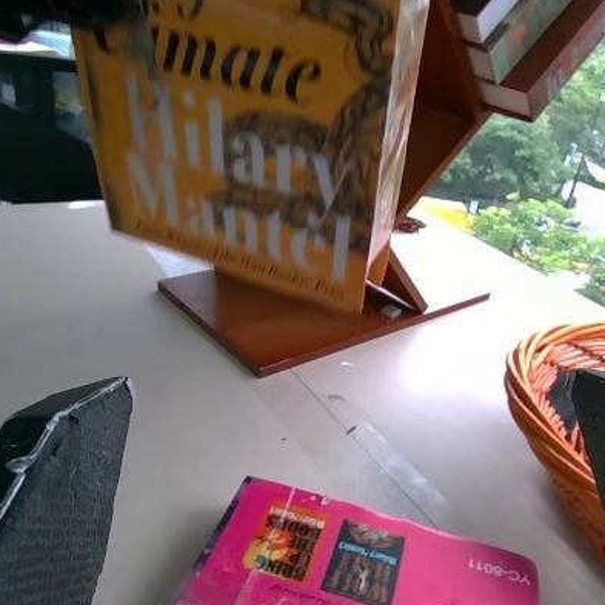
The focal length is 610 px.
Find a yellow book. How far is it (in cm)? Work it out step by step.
Pixel: (248, 148)
Edges: (82, 84), (406, 136)
Span in the image = √((406 - 82)² + (136 - 84)²) = 328 px
Real span ≈ 16.1 cm
Distance from the camera = focal length × real span / span in the image = 610 × 16.1 / 328 = 29.9 cm
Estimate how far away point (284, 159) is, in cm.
27.9
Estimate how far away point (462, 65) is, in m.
0.45
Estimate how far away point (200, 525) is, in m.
0.33
